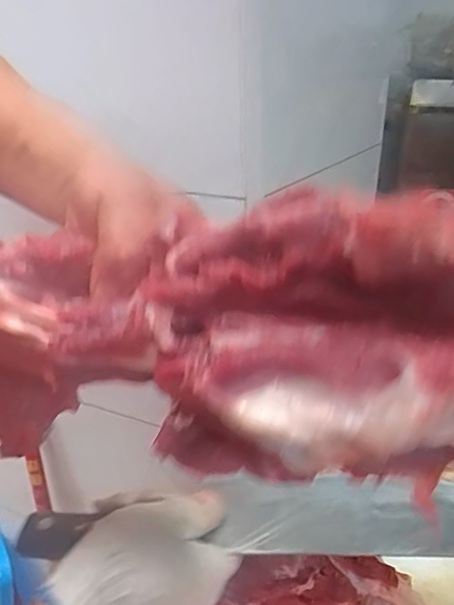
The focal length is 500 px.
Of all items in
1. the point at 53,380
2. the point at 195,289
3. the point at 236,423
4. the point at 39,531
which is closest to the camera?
the point at 236,423

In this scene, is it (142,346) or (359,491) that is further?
(359,491)

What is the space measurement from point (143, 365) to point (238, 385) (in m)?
0.06

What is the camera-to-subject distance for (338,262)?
18.8cm

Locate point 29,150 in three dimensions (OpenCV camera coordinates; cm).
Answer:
(-11.4, -8.7, 30.8)

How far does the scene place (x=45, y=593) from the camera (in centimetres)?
27.6

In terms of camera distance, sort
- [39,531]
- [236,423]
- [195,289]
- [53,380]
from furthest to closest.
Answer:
[39,531]
[53,380]
[195,289]
[236,423]

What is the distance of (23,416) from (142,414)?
0.38 metres

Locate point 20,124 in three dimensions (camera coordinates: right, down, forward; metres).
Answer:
(-0.122, -0.105, 0.319)

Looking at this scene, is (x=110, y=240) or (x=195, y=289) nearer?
(x=195, y=289)

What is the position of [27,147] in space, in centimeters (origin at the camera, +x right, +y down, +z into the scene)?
(-11.5, -8.9, 30.9)

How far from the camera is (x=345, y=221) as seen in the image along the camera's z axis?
7.31 inches

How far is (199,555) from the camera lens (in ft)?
1.04

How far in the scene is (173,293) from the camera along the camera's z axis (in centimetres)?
22.5

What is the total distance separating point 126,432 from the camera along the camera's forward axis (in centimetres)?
68.1

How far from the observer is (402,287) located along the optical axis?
179 mm

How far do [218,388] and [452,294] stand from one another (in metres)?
0.10

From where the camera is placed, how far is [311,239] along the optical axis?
19.6 centimetres

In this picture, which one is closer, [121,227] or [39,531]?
[121,227]

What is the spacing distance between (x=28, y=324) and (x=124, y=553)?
15.4 cm

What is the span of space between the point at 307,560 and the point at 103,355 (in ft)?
0.84

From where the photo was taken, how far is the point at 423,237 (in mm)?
165

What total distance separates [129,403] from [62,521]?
32.3 centimetres
